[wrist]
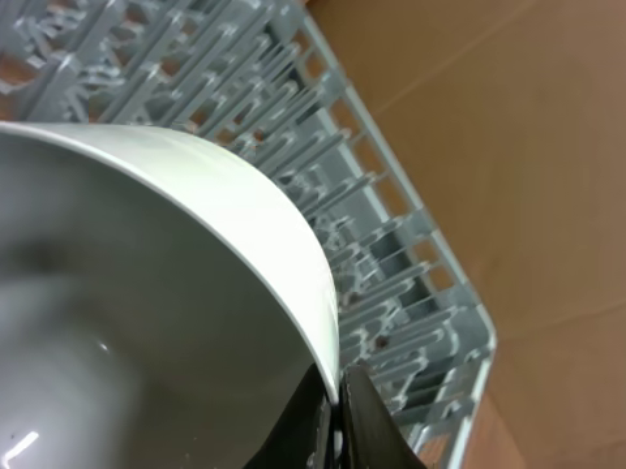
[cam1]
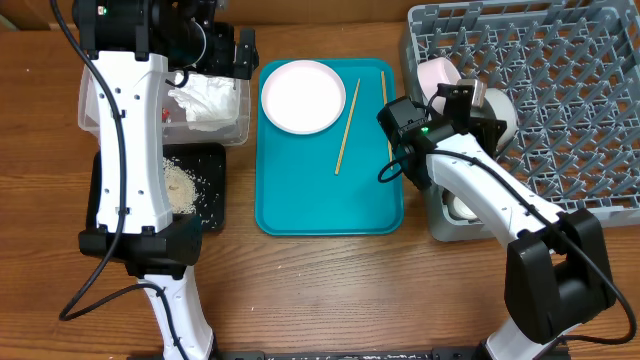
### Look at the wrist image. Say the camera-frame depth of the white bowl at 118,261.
15.0cm

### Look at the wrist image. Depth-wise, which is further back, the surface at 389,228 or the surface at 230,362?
the surface at 389,228

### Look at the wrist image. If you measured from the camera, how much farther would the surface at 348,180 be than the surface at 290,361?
32.4cm

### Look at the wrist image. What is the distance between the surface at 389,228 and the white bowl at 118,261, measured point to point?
34.5cm

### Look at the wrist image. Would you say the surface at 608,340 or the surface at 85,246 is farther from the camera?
the surface at 608,340

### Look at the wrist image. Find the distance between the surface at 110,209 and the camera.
13.4cm

